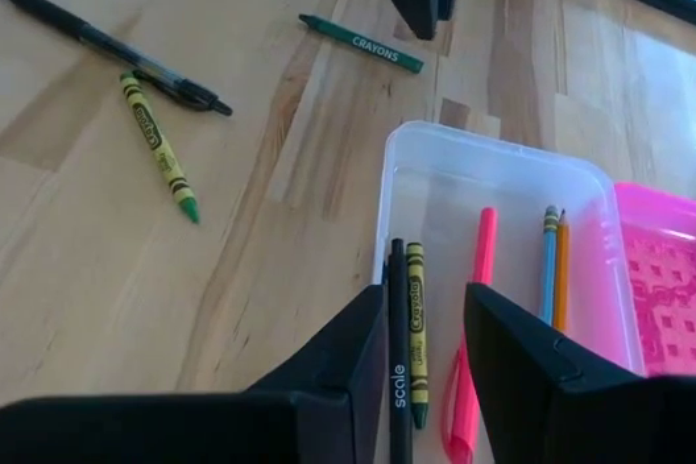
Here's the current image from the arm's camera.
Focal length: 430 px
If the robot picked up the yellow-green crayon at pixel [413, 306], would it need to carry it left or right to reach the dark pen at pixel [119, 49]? Left.
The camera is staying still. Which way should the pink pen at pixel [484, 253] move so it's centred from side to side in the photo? Left.
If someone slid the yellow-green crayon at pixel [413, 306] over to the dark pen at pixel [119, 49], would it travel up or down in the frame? Up.
